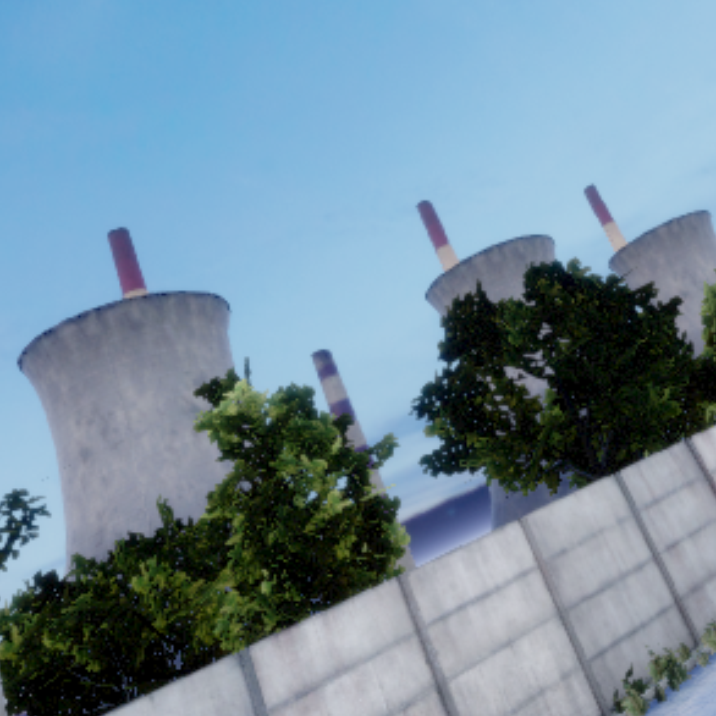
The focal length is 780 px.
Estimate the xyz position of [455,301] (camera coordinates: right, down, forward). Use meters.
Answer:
(3.11, -1.78, 23.79)

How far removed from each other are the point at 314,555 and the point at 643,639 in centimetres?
690

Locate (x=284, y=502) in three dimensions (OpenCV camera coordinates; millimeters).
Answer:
(-1254, 2686, 16594)

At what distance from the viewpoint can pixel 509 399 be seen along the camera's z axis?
2179cm

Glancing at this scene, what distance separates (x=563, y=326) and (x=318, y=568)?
879 centimetres

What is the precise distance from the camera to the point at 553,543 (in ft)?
53.0

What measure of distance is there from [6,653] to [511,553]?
32.0ft

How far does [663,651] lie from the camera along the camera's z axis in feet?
53.1

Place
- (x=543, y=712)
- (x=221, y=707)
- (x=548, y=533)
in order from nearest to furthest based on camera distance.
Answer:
1. (x=221, y=707)
2. (x=543, y=712)
3. (x=548, y=533)

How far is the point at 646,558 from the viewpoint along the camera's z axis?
16898 mm

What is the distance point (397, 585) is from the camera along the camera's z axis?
47.9 feet

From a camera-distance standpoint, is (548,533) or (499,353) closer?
(548,533)

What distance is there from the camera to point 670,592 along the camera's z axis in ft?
55.1

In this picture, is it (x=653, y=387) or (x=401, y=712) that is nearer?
(x=401, y=712)

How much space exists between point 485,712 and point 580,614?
2744mm

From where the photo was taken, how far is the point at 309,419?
687 inches

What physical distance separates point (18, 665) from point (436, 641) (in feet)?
27.9

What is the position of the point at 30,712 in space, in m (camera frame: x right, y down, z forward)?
(-5.72, 6.25, 17.00)

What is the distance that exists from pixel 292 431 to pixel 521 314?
8.60 m

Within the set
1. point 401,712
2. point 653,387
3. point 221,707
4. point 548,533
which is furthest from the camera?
point 653,387

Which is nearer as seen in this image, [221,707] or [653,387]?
[221,707]

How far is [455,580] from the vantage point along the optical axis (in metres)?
15.1

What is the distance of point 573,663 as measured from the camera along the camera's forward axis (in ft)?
50.2
